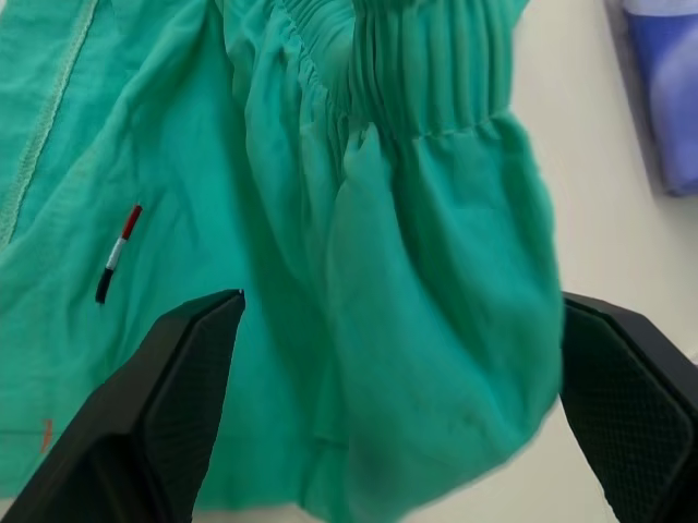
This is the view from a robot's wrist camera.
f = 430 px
Q1. Find the distance between the surface at <112, 118> and the camera. Reply in plain English.
A1. The range from the camera to the surface at <112, 118> is 6.1 in.

Q2. The surface at <455, 130> and the surface at <132, 252>: distance? Reply in plain English.
A2. Measured in 3D, the distance from the surface at <455, 130> to the surface at <132, 252> is 5.1 in.

Q3. Any idea how far the surface at <604, 47> is from the surface at <147, 64>? Reply in plain English.
A3. The direct distance between the surface at <604, 47> and the surface at <147, 64> works out to 19.2 in.

Q4. How far from the camera would you say the surface at <247, 255> is? Reply in plain English.
A4. Seen from the camera, the surface at <247, 255> lies at a depth of 6.6 in.

Q5. What's the range from the camera to the surface at <455, 130>? Reply in plain English.
A5. Relative to the camera, the surface at <455, 130> sits at a depth of 3.0 in.

Q6. depth of the surface at <147, 64>
Reply in plain English.
A6. The depth at the surface at <147, 64> is 6.4 in.

